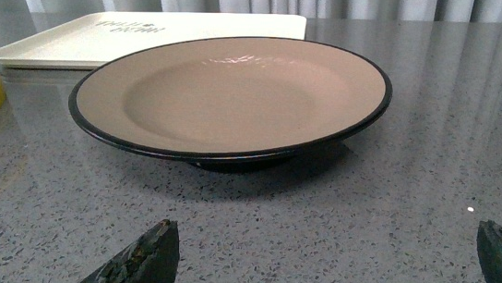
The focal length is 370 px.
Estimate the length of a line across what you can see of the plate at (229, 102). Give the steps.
Physical size ≈ 19.8 cm
Edge pixels: (69, 108), (389, 99)
Size in pixels = √((389 - 69)² + (108 - 99)²) = 320 px
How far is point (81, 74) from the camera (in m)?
0.42
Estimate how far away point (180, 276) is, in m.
0.17
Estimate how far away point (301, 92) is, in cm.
31.4
